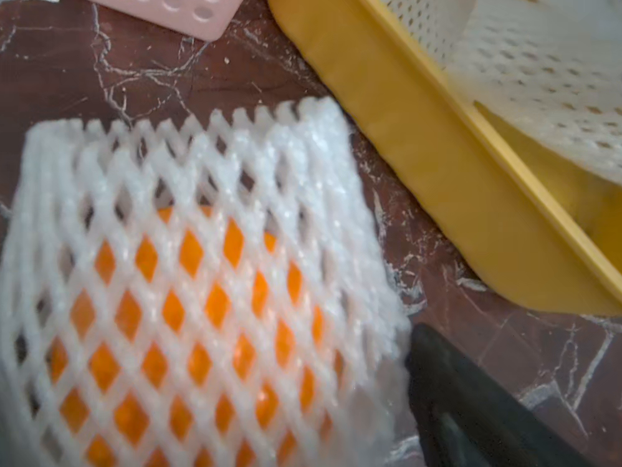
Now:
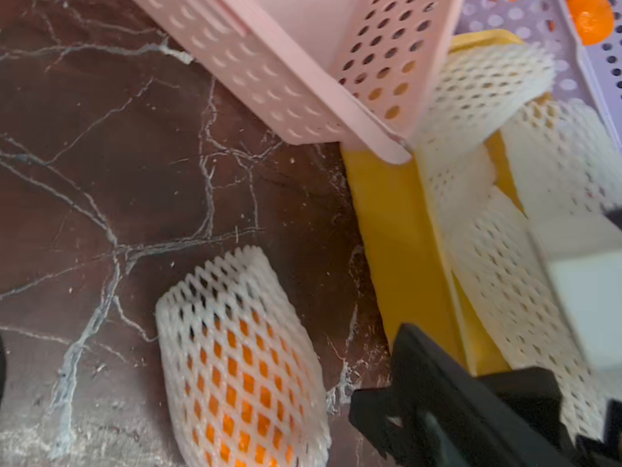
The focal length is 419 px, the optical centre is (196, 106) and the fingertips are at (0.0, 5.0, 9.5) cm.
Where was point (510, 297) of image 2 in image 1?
[549, 86]
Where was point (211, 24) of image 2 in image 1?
out of view
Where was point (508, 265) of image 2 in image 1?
[529, 51]
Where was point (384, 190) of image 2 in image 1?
[337, 38]
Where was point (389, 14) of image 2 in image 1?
out of view
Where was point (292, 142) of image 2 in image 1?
[212, 35]
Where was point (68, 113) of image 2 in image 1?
out of view
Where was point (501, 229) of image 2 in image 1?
[503, 19]
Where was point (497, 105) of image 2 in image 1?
out of view
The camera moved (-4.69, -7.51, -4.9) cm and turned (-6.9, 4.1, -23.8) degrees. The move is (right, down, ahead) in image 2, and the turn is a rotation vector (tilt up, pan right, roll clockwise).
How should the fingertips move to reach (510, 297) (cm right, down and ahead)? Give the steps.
Match in image 1: (549, 86)
Lens distortion: small, but non-square pixels can throw off triangulation
Depth by eye ≈ 24.9 cm
Right of the camera ≈ 18.7 cm
Down from the camera ≈ 10.7 cm
From the fingertips = (right, down, depth) - fingertips = (18.7, 10.7, 24.9) - (0.0, 5.0, 9.5) = (18.7, 5.7, 15.4) cm
Is that point where the fingertips would close? no
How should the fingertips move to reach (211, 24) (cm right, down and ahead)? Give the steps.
Match in image 1: out of view, so can't triangulate
Depth by eye ≈ 19.5 cm
Right of the camera ≈ 0.7 cm
Down from the camera ≈ -3.5 cm
From the fingertips = (right, down, depth) - fingertips = (0.7, -3.5, 19.5) - (0.0, 5.0, 9.5) = (0.7, -8.5, 10.0) cm
Is that point where the fingertips would close? no
